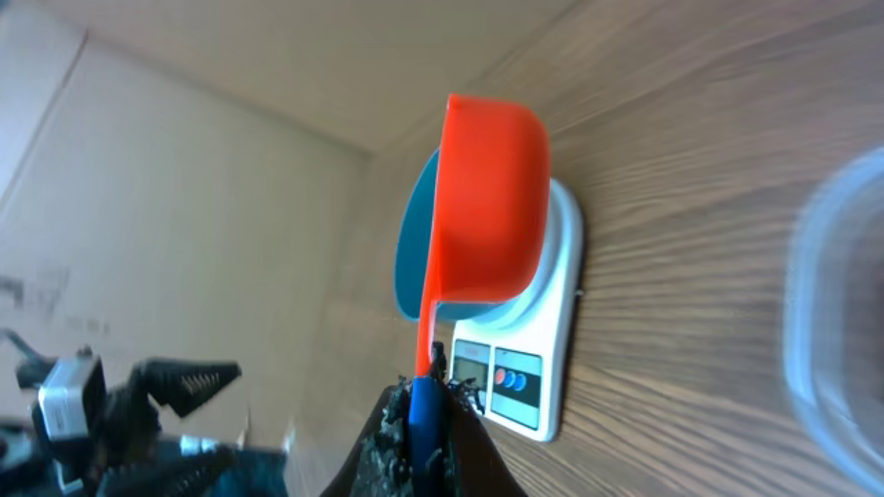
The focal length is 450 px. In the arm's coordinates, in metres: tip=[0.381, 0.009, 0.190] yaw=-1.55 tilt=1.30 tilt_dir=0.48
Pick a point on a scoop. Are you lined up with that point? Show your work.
Scoop: at (492, 177)
Going straight down, the gripper lands at: (862, 485)
Offset right in the picture ≈ 0.024 m (measured in the arm's xy plane; from this camera angle, the point appears left of the landing spot)
Offset up in the picture ≈ 0.049 m
Picture right, in the arm's axes = (cos(yaw), sin(yaw)) = (cos(-1.55), sin(-1.55)) = (0.021, -1.000)
Picture up, in the arm's axes = (-sin(yaw), cos(yaw)) = (1.000, 0.021)
Move = offset right · picture right + offset up · picture up = 0.024 · (0.021, -1.000) + 0.049 · (1.000, 0.021) = (0.050, -0.023) m
Target = tip + move = (0.381, 0.009) + (0.050, -0.023) = (0.431, -0.014) m
Length of the move = √(0.050² + (-0.023)²) = 0.055 m
Lined up (within 0.02 m)? 0.055 ≥ 0.02, so no
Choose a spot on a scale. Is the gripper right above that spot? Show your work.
Scale: at (511, 343)
Going straight down, the gripper lands at: (862, 485)
Offset right in the picture ≈ -0.187 m
Offset up in the picture ≈ 0.125 m
Picture right, in the arm's axes = (cos(yaw), sin(yaw)) = (cos(-1.55), sin(-1.55)) = (0.021, -1.000)
Picture up, in the arm's axes = (-sin(yaw), cos(yaw)) = (1.000, 0.021)
Move = offset right · picture right + offset up · picture up = -0.187 · (0.021, -1.000) + 0.125 · (1.000, 0.021) = (0.121, 0.190) m
Target = tip + move = (0.381, 0.009) + (0.121, 0.190) = (0.502, 0.199) m
Length of the move = √(0.121² + 0.190²) = 0.225 m
Lined up (within 0.02 m)? 0.225 ≥ 0.02, so no
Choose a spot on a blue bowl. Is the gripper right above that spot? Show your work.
Blue bowl: at (412, 247)
Going straight down, the gripper lands at: (862, 485)
Offset right in the picture ≈ -0.252 m
Offset up in the picture ≈ 0.236 m
Picture right, in the arm's axes = (cos(yaw), sin(yaw)) = (cos(-1.55), sin(-1.55)) = (0.021, -1.000)
Picture up, in the arm's axes = (-sin(yaw), cos(yaw)) = (1.000, 0.021)
Move = offset right · picture right + offset up · picture up = -0.252 · (0.021, -1.000) + 0.236 · (1.000, 0.021) = (0.231, 0.257) m
Target = tip + move = (0.381, 0.009) + (0.231, 0.257) = (0.612, 0.266) m
Length of the move = √(0.231² + 0.257²) = 0.346 m
Lined up (within 0.02 m)? 0.346 ≥ 0.02, so no
